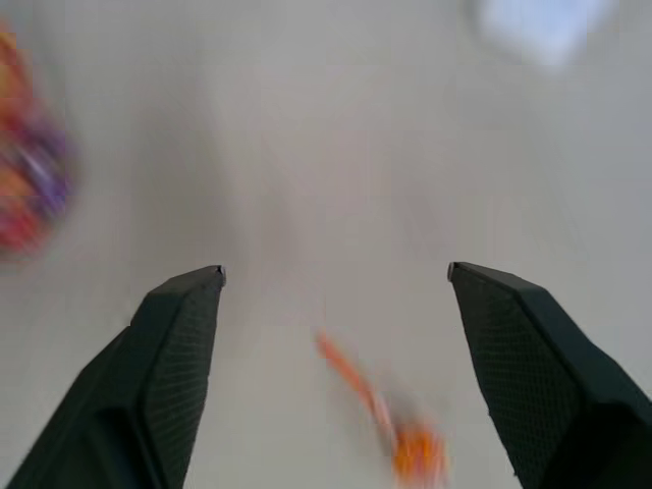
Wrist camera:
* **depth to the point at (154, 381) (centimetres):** 6
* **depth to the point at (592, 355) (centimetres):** 6
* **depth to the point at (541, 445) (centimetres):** 6
